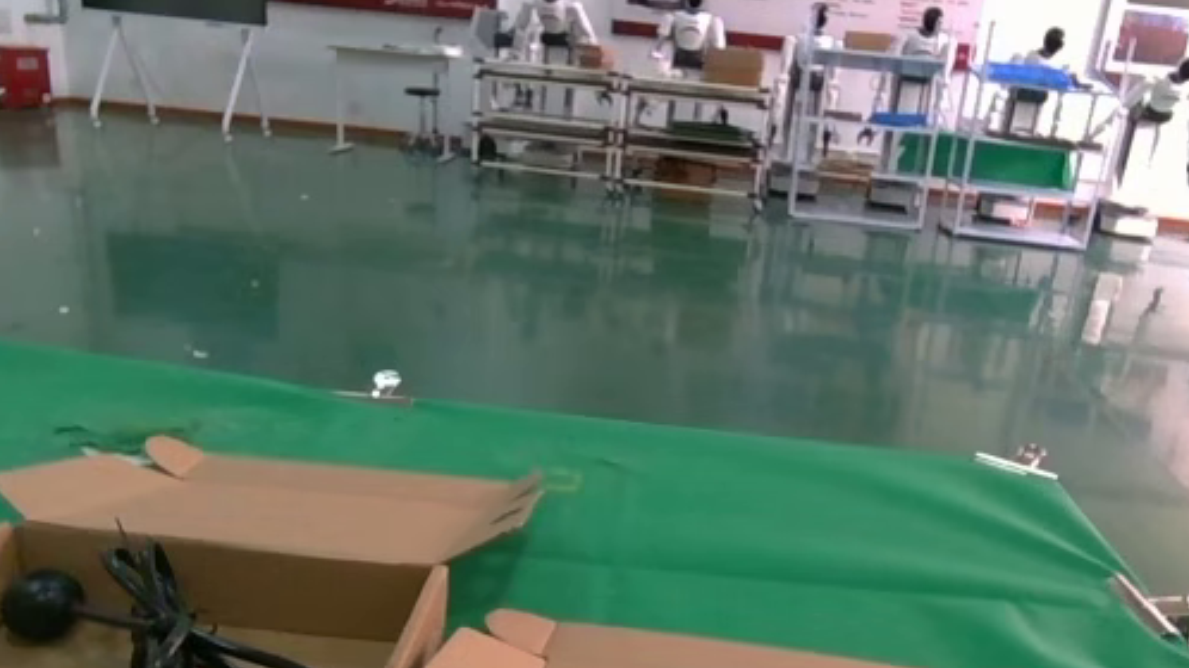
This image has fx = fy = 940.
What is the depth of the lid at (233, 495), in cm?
56.6
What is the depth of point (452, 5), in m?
6.809
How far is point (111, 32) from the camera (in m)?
6.858
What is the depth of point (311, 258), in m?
4.443
